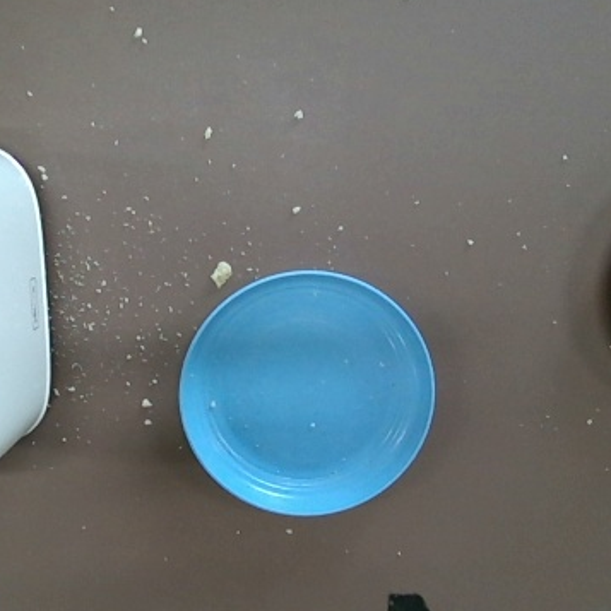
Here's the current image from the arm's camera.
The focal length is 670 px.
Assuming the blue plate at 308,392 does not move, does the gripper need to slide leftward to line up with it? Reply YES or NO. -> NO
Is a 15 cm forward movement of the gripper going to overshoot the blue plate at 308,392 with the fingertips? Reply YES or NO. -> NO
